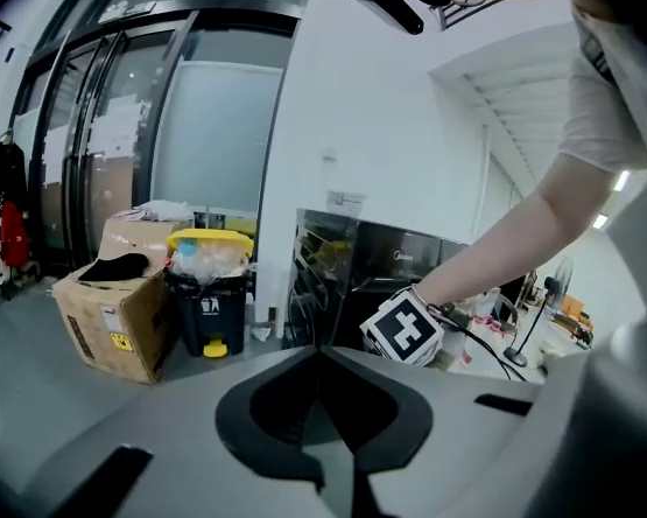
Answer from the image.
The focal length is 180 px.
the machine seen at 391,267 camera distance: 32.2 centimetres
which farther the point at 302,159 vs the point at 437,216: the point at 437,216
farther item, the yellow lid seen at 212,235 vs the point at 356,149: the point at 356,149
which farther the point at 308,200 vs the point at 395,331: the point at 308,200
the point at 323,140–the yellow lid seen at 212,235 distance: 89.8 centimetres
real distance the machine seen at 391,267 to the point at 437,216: 168.3 centimetres
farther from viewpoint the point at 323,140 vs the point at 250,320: the point at 250,320
